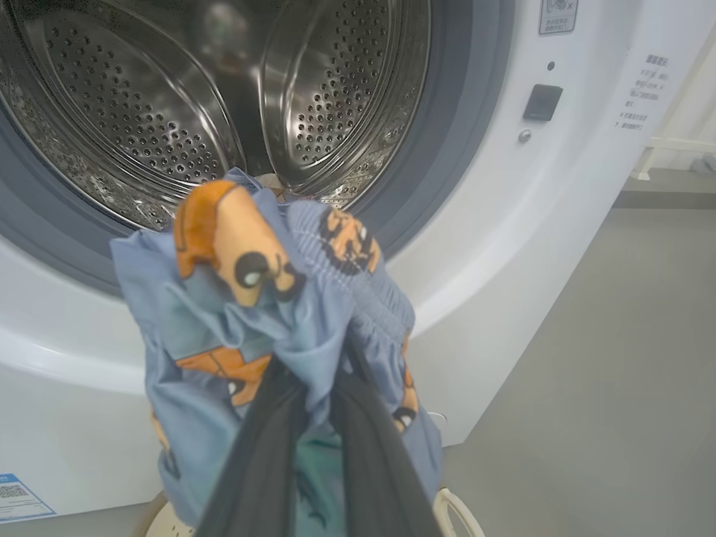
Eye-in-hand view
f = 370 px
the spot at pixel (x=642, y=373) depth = 0.80 meters
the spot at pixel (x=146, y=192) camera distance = 0.53 meters
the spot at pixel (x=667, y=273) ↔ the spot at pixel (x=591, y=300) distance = 0.44 meters
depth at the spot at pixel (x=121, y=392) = 0.27 meters
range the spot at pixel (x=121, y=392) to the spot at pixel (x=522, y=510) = 0.52 meters
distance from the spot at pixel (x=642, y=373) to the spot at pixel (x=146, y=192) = 1.02 meters
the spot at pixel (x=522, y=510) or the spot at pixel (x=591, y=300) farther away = the spot at pixel (x=591, y=300)
